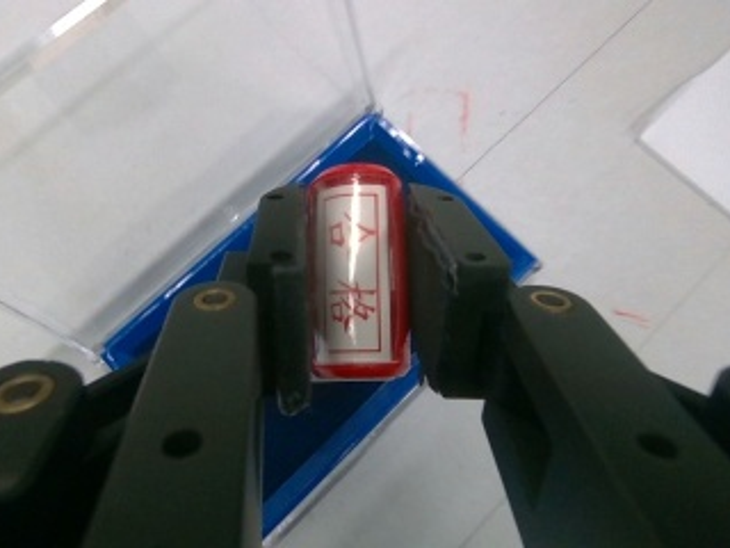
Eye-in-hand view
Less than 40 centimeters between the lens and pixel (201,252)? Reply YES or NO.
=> YES
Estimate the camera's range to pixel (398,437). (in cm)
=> Around 17.7 centimeters
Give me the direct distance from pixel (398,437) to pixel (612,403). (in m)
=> Around 0.123 meters
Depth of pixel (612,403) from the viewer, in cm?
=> Around 6.3 centimeters
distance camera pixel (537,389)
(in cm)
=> Around 7.0 centimeters
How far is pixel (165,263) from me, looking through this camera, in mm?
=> Around 185 millimeters
